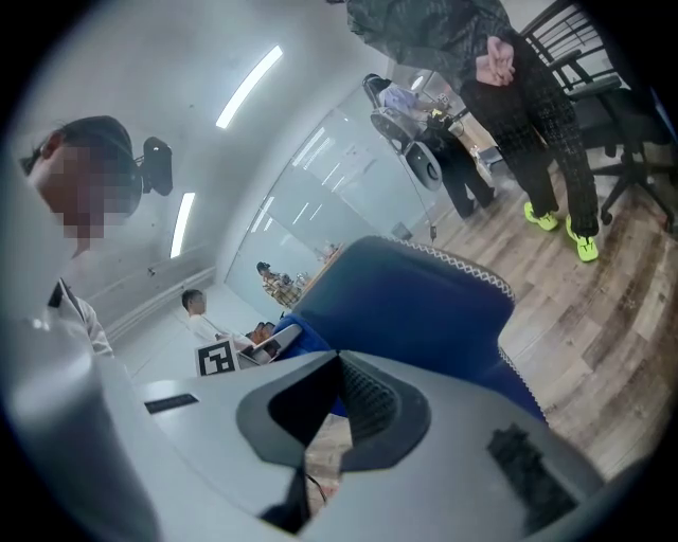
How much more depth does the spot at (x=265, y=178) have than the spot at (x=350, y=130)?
The gap is 0.41 m.

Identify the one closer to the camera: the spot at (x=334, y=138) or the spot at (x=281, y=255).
The spot at (x=334, y=138) is closest.

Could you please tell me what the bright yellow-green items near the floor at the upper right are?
They are a pair of shoes worn by the person standing there.

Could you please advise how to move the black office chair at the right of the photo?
Hold it by its backrest or armrest and roll it gently across the floor, keeping clear of the person standing nearby.

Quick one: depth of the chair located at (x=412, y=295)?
Looks like 0.22 m.

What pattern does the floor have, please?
A wood-grain plank pattern.

